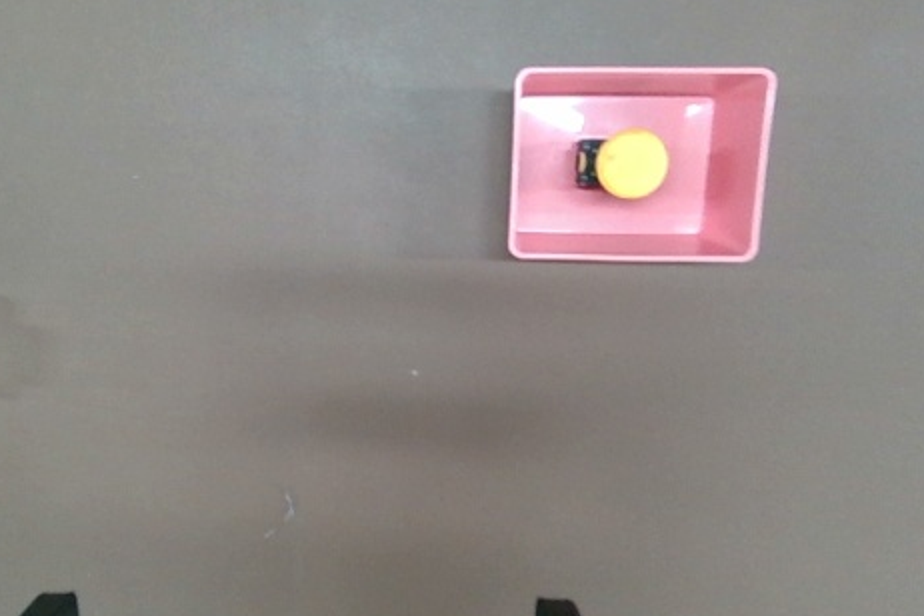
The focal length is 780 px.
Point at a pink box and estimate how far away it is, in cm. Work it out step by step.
Position in the image: (709, 113)
Opposite edges: (513, 165), (765, 165)
Span in pixels = 765 − 513 = 252 px
Real span ≈ 15.1 cm
Depth = focal length × real span ÷ span in pixels = 780 × 15.1 ÷ 252 = 46.7 cm
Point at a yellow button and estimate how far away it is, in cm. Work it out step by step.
Position in the image: (633, 159)
Opposite edges: (597, 164), (667, 164)
Span in pixels = 667 − 597 = 70 px
Real span ≈ 3.9 cm
Depth = focal length × real span ÷ span in pixels = 780 × 3.9 ÷ 70 = 43.5 cm
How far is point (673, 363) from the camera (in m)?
0.54
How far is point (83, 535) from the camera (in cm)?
59.9
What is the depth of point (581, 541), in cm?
57.1
